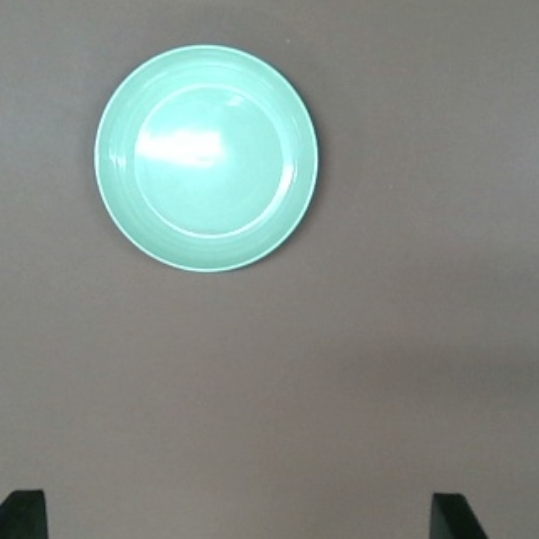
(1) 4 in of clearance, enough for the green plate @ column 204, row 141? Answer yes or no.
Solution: no
